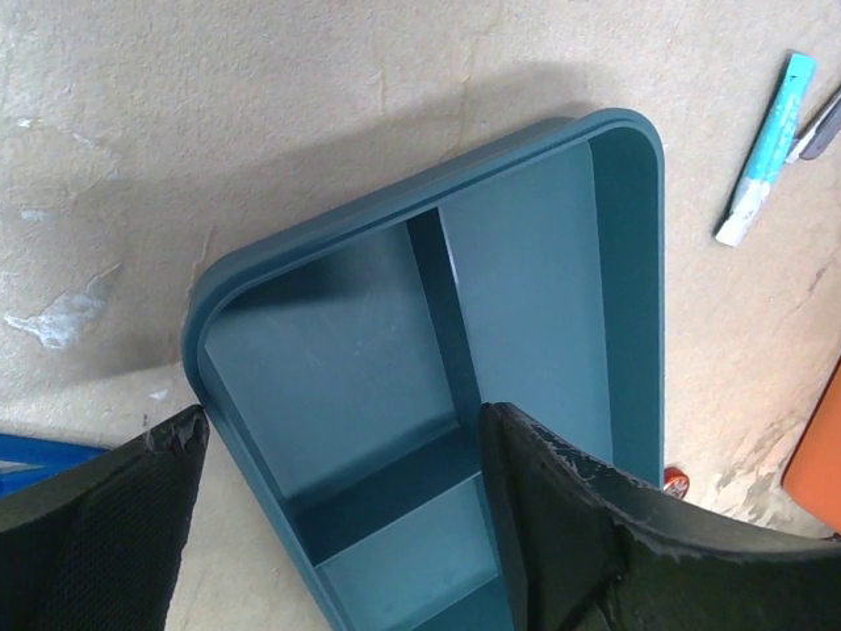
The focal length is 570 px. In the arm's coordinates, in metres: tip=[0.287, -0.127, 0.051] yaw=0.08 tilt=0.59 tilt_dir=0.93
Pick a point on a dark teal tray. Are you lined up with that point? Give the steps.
Dark teal tray: at (338, 296)
Where the gripper would land: (306, 353)
Offset right in the image ≈ 0.011 m
Offset up in the image ≈ 0.018 m
Image right, in the arm's axes = (cos(yaw), sin(yaw)) = (cos(0.08), sin(0.08)) = (0.997, 0.080)
Image up, in the arm's axes = (-sin(yaw), cos(yaw)) = (-0.080, 0.997)
Move = offset right × image right + offset up × image up = 0.011 × (0.997, 0.080) + 0.018 × (-0.080, 0.997) = (0.010, 0.019) m
Goal = tip + move = (0.287, -0.127) + (0.010, 0.019) = (0.297, -0.108) m
Distance to move = √(0.010² + 0.019²) = 0.021 m
Lined up (within 0.02 m)? 0.021 ≥ 0.02, so no
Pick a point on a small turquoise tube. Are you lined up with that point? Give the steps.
Small turquoise tube: at (778, 128)
Where the gripper would land: (306, 353)
Offset right in the image ≈ 0.198 m
Offset up in the image ≈ 0.066 m
Image right, in the arm's axes = (cos(yaw), sin(yaw)) = (cos(0.08), sin(0.08)) = (0.997, 0.080)
Image up, in the arm's axes = (-sin(yaw), cos(yaw)) = (-0.080, 0.997)
Move = offset right × image right + offset up × image up = 0.198 × (0.997, 0.080) + 0.066 × (-0.080, 0.997) = (0.192, 0.082) m
Goal = tip + move = (0.287, -0.127) + (0.192, 0.082) = (0.479, -0.045) m
Distance to move = √(0.192² + 0.082²) = 0.209 m
Lined up (within 0.02 m)? 0.209 ≥ 0.02, so no
